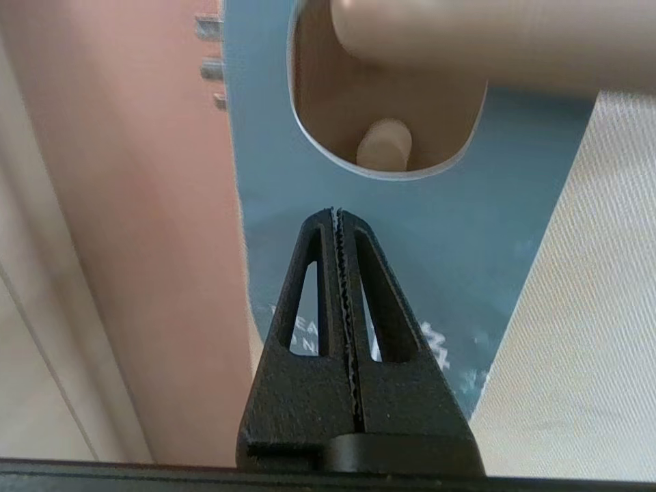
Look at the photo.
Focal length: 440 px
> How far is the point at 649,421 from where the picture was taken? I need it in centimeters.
21.0
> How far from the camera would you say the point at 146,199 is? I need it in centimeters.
45.4
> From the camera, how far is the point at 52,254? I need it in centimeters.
49.0
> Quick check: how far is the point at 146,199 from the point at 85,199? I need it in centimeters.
9.3
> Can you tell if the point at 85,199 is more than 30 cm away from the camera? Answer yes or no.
yes
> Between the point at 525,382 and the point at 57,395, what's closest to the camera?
point at 525,382
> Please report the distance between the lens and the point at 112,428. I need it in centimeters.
65.2
